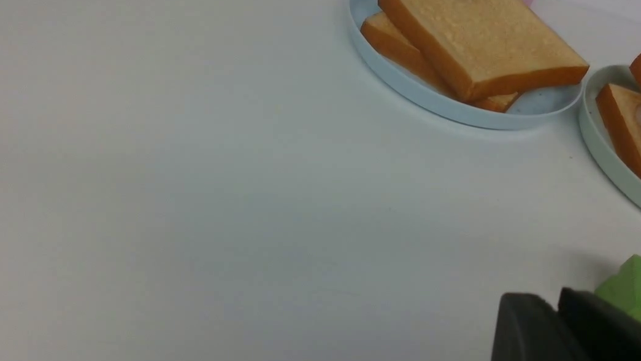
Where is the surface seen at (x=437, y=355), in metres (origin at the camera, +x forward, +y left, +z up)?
(0.240, -0.051, -0.077)

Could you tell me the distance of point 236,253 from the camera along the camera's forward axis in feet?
0.818

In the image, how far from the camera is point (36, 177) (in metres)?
0.251

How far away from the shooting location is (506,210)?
0.318 metres

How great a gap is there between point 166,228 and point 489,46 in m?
0.250

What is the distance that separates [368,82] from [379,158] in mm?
73

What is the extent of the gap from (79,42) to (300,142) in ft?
0.455

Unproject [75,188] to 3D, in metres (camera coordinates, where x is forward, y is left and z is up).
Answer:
(0.252, 0.109, -0.004)

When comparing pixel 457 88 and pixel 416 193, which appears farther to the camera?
pixel 457 88

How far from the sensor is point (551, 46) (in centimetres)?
40.0

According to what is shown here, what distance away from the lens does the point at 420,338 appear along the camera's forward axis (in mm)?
243

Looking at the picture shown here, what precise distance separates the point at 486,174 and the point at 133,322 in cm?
21.9

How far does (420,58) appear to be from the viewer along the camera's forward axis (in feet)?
1.241

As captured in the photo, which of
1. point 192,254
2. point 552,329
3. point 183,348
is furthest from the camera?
point 192,254

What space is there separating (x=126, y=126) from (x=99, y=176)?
37mm

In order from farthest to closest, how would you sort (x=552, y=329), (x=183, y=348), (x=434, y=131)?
(x=434, y=131) → (x=183, y=348) → (x=552, y=329)

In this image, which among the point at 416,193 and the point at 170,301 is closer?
the point at 170,301

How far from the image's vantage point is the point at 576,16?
0.543 m

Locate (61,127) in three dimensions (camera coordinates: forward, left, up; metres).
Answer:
(0.275, 0.126, 0.026)

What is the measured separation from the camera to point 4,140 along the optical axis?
26.0cm

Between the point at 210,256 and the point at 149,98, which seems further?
the point at 149,98

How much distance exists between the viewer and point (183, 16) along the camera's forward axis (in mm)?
367

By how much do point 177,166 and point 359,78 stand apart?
14.8 centimetres
